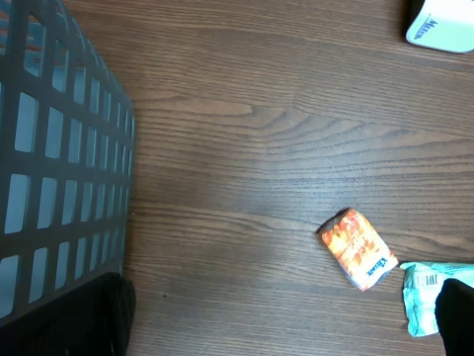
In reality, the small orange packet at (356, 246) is 2.0in wide.
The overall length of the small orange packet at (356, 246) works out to 3.2in.
